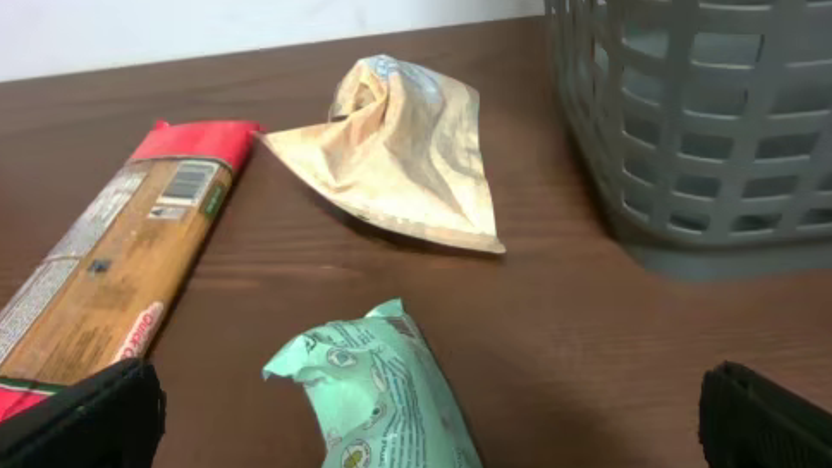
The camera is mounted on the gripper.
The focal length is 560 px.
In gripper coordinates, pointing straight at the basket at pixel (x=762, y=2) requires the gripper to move up.
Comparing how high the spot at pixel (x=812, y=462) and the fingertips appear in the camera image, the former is lower.
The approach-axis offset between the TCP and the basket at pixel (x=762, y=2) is 0.14 m.
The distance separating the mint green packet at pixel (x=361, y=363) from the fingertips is 0.14 m.
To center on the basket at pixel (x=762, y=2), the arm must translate right.
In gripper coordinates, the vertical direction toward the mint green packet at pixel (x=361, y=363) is down.
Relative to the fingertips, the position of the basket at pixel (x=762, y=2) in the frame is higher.
